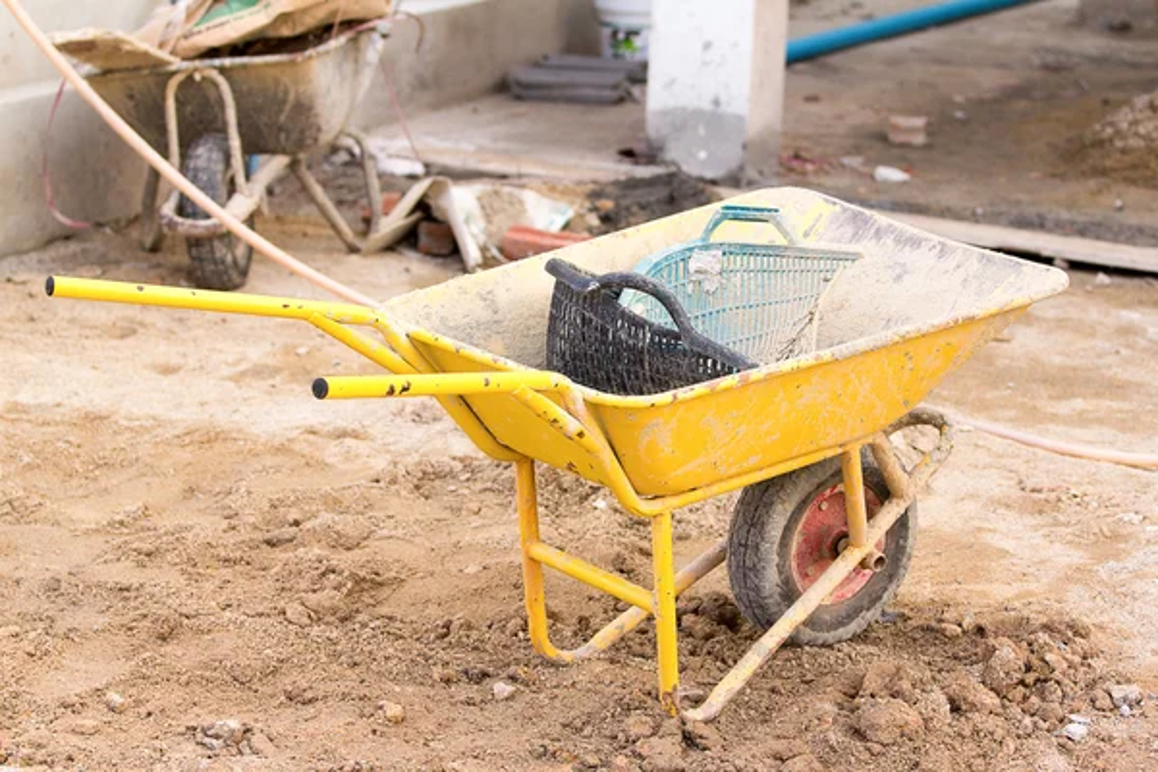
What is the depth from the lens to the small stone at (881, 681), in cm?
335.9
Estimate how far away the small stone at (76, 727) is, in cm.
315.2
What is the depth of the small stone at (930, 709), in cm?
327.5
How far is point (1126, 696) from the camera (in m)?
3.355
